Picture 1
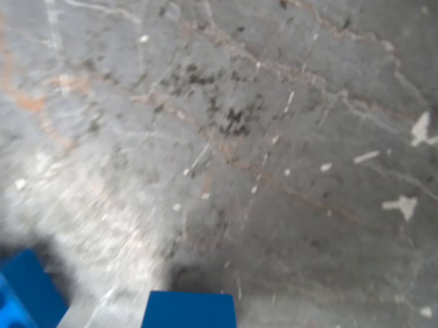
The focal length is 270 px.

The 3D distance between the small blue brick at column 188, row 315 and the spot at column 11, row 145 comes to 8.5 centimetres.
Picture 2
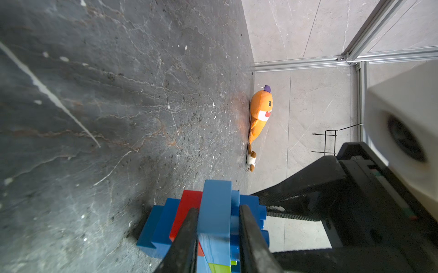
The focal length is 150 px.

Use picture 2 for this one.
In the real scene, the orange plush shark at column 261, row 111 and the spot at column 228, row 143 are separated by 30.1 centimetres, point to point.
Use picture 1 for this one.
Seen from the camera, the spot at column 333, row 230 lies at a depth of 10.3 centimetres.
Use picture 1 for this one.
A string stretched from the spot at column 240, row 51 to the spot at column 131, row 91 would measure 3.7 centimetres.
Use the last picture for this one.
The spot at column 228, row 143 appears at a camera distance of 38.9 centimetres.
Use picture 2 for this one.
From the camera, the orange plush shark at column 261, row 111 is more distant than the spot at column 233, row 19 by 24.8 centimetres.
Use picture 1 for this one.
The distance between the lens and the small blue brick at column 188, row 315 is 8.8 centimetres.
